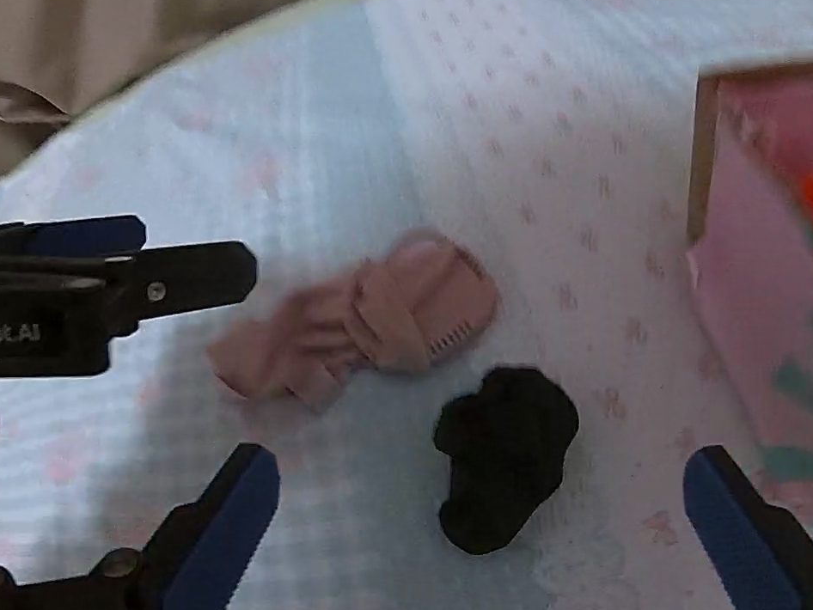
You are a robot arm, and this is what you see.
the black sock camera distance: 188 millimetres
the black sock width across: 69 millimetres
